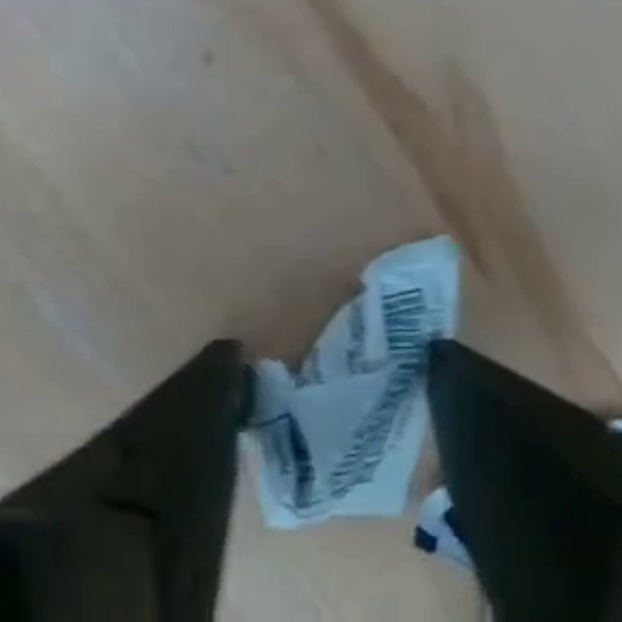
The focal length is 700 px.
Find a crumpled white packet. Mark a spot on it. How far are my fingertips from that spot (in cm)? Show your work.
Where the fingertips would meet: at (330, 364), depth ≈ 11.0 cm
Crumpled white packet: at (351, 384), depth ≈ 9.9 cm
Forward = object depth - fingertip depth = 9.9 - 11.0 = -1.1 cm
Right of the fingertips ≈ 0.2 cm
Down from the fingertips ≈ 0.1 cm
Distance = sqrt(forward^2 + right^2 + down^2) = sqrt((-1.1)^2 + 0.2^2 + 0.1^2) = 1.1 cm
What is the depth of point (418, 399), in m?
0.102
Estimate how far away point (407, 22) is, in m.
0.094
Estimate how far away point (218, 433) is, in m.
0.083
